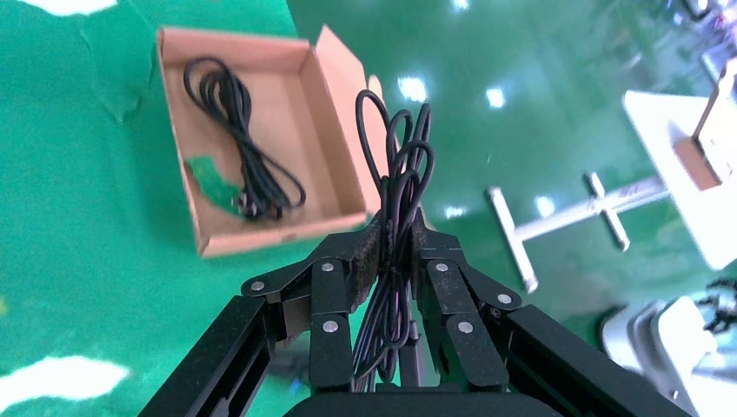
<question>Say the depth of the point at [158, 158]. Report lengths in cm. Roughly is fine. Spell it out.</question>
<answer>thirty-nine centimetres</answer>
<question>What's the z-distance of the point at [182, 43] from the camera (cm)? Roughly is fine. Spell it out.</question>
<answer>forty-one centimetres</answer>
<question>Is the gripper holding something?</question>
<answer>Yes, the gripper is holding something.</answer>
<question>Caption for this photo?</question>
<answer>Gripper lifting a black cable bundle</answer>
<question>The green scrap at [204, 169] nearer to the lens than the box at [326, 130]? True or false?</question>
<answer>true</answer>
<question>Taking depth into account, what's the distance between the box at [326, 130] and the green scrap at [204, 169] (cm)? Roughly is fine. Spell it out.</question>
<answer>sixteen centimetres</answer>
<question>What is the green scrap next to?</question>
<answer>A bundled black cable</answer>
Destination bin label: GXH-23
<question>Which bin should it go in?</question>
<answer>It should go in bin GXH-23.</answer>
